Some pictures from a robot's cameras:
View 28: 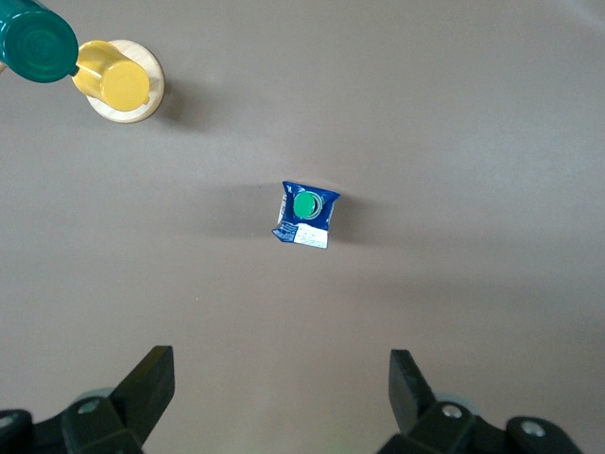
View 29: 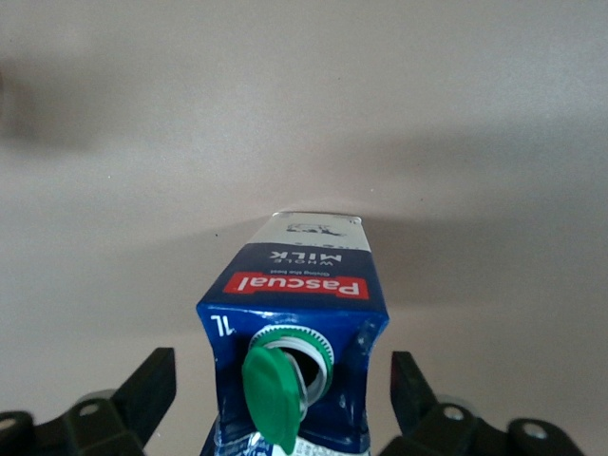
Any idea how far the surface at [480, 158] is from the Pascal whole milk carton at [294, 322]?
about 9 inches
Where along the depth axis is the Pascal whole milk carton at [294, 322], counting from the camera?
about 5 inches
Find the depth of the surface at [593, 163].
about 11 inches
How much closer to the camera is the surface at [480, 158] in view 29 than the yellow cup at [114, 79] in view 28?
6 inches
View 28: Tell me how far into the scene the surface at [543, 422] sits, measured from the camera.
about 4 inches
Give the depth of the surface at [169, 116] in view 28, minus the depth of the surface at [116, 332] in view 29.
10 inches
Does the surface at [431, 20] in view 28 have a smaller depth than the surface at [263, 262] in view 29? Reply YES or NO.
NO
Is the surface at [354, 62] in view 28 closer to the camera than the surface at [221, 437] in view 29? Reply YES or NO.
NO
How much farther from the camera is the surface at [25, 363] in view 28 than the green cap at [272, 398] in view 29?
22 inches
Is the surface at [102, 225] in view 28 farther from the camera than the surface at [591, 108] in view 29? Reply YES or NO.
YES
